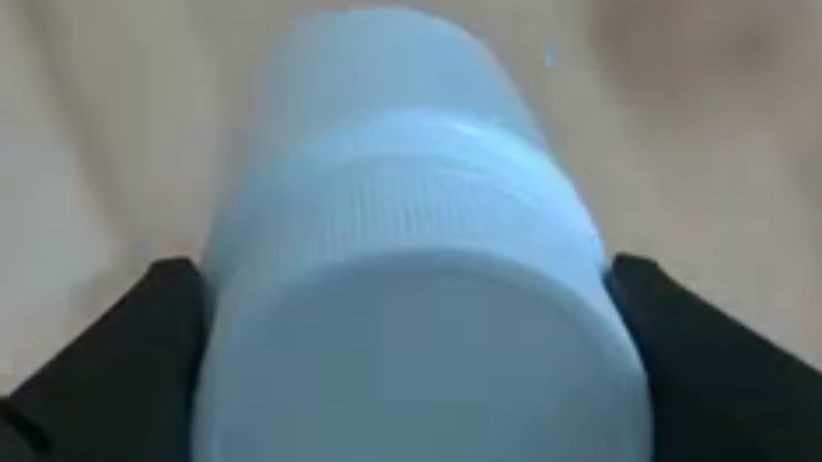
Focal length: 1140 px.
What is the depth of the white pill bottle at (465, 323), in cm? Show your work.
Real size ≈ 3.1 cm
Opposite edges: (211, 323), (624, 323)
Apparent size = 624 − 211 = 413 px
Depth = focal length × real size ÷ apparent size = 1140 × 3.1 ÷ 413 = 8.6 cm
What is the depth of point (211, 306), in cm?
9.4
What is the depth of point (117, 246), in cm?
28.8
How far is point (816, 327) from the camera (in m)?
0.290
